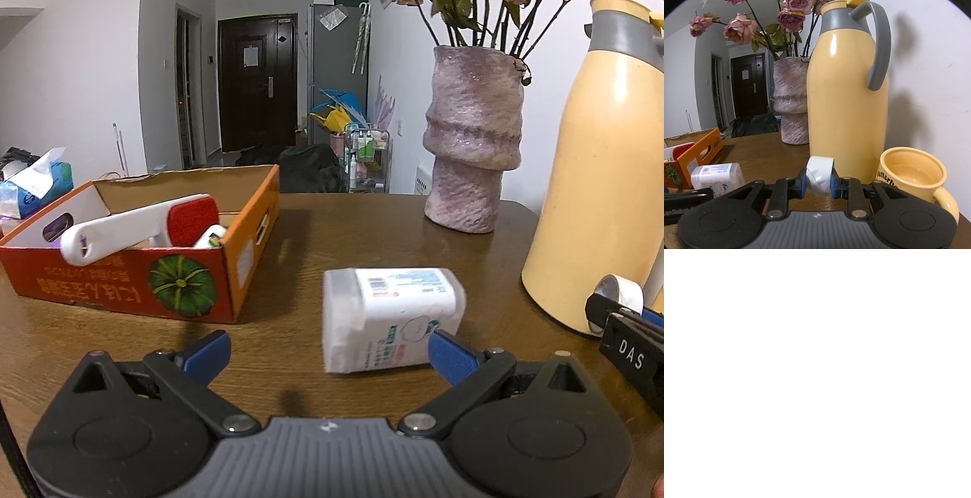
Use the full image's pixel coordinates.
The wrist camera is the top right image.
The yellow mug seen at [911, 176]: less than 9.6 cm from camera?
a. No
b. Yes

a

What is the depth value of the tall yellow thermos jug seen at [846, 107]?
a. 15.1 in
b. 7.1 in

b

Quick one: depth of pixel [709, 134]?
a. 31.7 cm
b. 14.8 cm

a

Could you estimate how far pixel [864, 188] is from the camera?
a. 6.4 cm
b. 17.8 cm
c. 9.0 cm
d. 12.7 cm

c

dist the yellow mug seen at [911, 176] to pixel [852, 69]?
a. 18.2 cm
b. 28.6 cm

a

